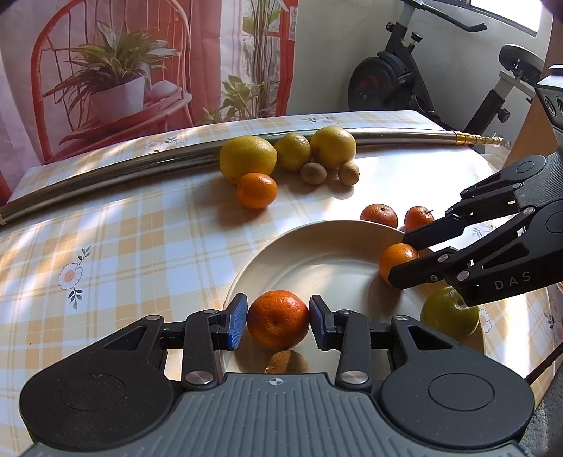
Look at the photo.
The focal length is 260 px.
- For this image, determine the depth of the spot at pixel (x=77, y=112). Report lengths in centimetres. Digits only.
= 38.9
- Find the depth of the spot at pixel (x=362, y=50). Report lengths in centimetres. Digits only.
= 119.1
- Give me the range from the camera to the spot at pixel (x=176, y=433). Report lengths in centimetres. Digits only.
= 4.0
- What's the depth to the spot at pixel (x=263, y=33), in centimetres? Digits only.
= 67.6
